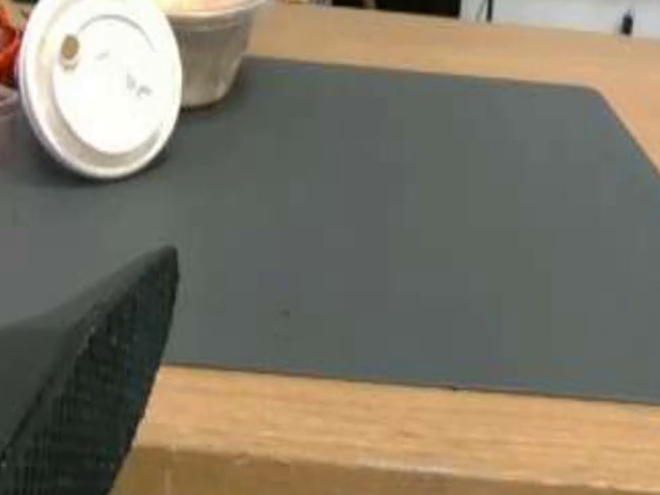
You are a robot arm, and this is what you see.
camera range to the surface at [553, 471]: 22.6 centimeters
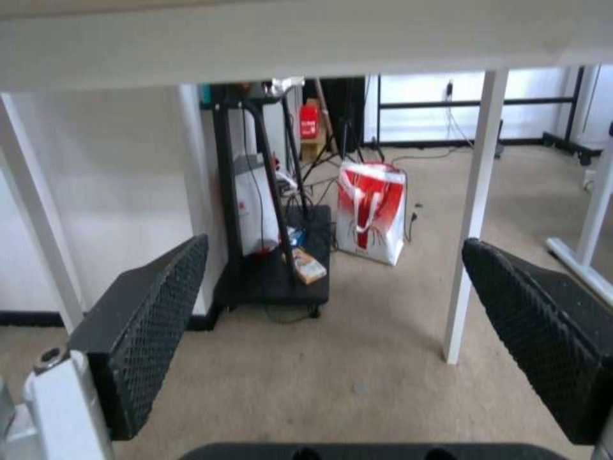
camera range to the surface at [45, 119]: 88.0 centimeters
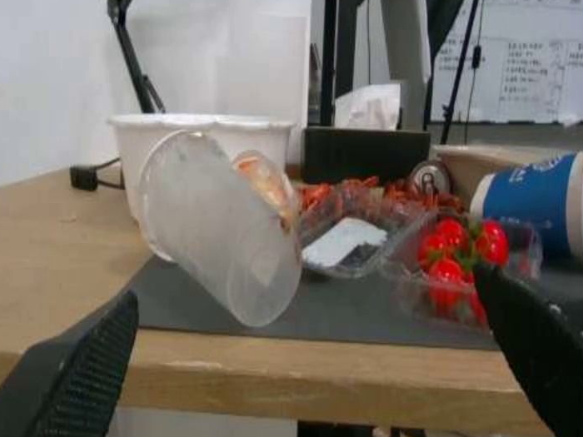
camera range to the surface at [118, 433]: 94.9 centimeters
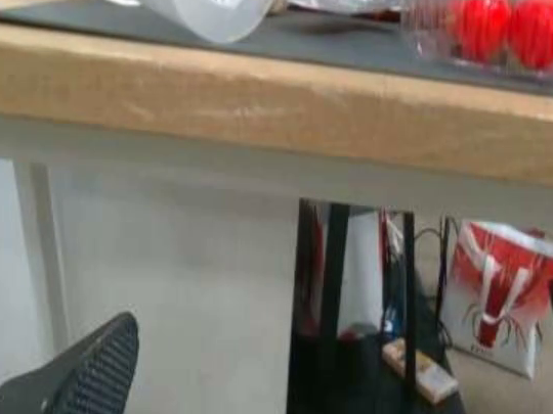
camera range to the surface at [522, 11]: 23.4 centimeters
